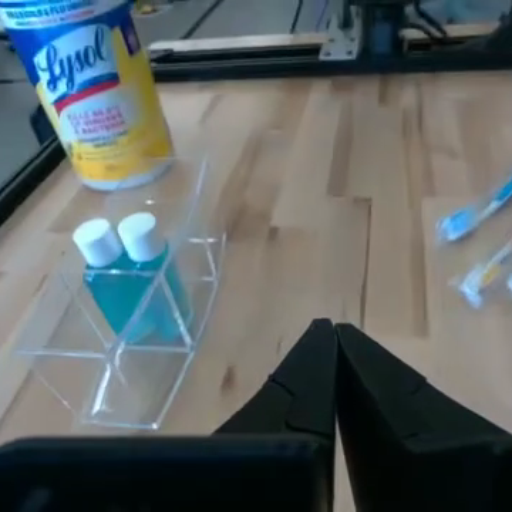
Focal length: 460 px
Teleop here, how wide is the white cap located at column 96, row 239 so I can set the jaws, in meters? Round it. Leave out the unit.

0.02

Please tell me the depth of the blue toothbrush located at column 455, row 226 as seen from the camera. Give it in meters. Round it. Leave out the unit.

0.36

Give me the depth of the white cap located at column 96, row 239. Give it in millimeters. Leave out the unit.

266

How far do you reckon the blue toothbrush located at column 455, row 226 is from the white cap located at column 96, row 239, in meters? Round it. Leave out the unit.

0.26

